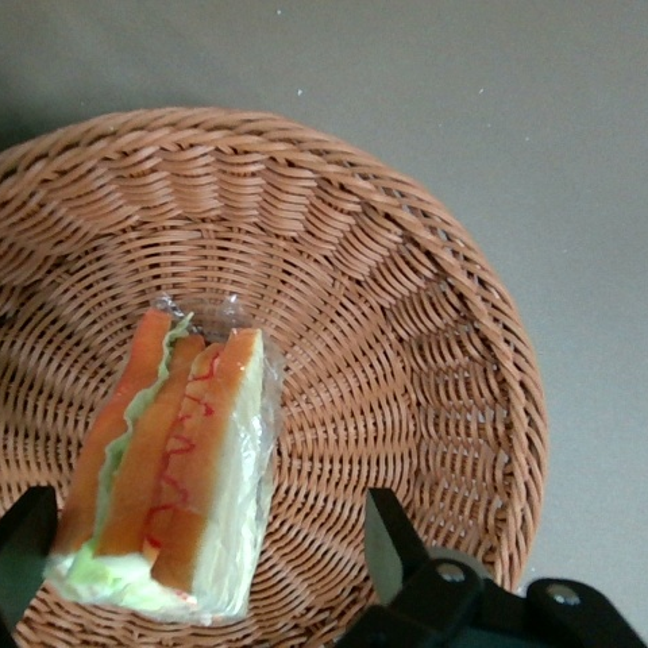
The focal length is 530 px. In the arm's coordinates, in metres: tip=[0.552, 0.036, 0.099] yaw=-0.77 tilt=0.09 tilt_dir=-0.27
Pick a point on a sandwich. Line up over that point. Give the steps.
Sandwich: pixel (173, 466)
Going straight down, the gripper lands at: (215, 498)
Error right in the picture: about -0.012 m
Error up in the picture: about 0.015 m
Picture right, in the arm's axes = (cos(yaw), sin(yaw)) = (cos(-0.77), sin(-0.77)) = (0.718, -0.696)
Picture up, in the arm's axes = (-sin(yaw), cos(yaw)) = (0.696, 0.718)
Move = error right * picture right + error up * picture up = -0.012 * (0.718, -0.696) + 0.015 * (0.696, 0.718) = (0.002, 0.019) m
Target = tip + move = (0.552, 0.036) + (0.002, 0.019) = (0.554, 0.055) m
Distance to move = sqrt(0.002^2 + 0.019^2) = 0.019 m
Lined up before the move (within 0.02 m)? 0.019 < 0.02, so yes
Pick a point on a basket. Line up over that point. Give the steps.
Basket: pixel (386, 270)
Going straight down, the gripper lands at: (215, 498)
Error right in the picture: about 0.077 m
Error up in the picture: about 0.070 m
Picture right, in the arm's axes = (cos(yaw), sin(yaw)) = (cos(-0.77), sin(-0.77)) = (0.718, -0.696)
Picture up, in the arm's axes = (-sin(yaw), cos(yaw)) = (0.696, 0.718)
Move = error right * picture right + error up * picture up = 0.077 * (0.718, -0.696) + 0.070 * (0.696, 0.718) = (0.104, -0.003) m
Target = tip + move = (0.552, 0.036) + (0.104, -0.003) = (0.656, 0.033) m
Distance to move = sqrt(0.104^2 + (-0.003)^2) = 0.104 m
Lined up before the move (within 0.02 m)? 0.104 >= 0.02, so no
